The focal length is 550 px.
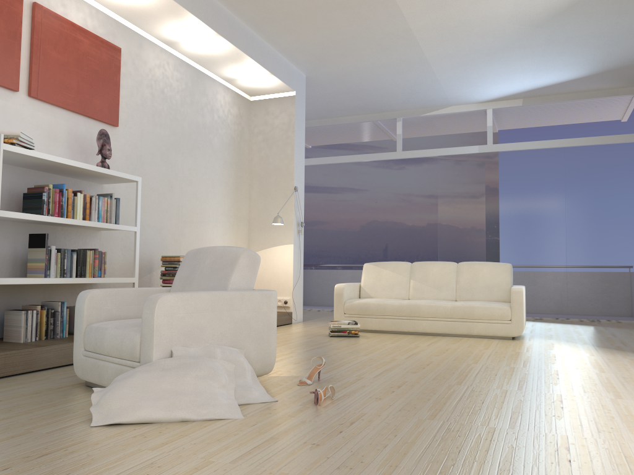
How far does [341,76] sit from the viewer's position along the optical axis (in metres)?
8.05

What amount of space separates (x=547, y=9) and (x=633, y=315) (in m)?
4.82

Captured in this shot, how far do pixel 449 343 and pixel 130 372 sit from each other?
11.9ft

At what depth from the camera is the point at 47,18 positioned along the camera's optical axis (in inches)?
183

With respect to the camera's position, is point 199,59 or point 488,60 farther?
point 488,60

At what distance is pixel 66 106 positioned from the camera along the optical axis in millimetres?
4814

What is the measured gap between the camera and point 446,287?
6714mm

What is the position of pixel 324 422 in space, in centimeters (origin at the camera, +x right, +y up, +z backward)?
(4, -85, -252)

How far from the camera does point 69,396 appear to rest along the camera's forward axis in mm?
2989

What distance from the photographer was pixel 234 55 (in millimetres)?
6462

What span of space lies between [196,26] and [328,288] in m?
6.59

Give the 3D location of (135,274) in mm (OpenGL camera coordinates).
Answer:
(-1649, -334, -4982)

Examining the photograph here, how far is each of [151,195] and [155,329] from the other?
3.41 meters

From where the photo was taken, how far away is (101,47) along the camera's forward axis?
521 cm

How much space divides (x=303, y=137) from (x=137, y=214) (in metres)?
3.45

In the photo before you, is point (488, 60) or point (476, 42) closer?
point (476, 42)

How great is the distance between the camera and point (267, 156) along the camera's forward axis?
7.79 meters

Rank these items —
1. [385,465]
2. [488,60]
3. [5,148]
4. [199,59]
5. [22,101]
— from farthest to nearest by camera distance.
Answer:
[488,60] → [199,59] → [22,101] → [5,148] → [385,465]

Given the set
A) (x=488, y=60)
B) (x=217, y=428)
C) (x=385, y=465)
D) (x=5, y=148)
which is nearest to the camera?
(x=385, y=465)

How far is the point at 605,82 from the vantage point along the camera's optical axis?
26.8ft

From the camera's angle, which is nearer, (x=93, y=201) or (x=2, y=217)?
(x=2, y=217)

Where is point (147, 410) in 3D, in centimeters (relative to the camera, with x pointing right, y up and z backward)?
(-77, -78, -248)

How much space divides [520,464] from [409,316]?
14.2ft
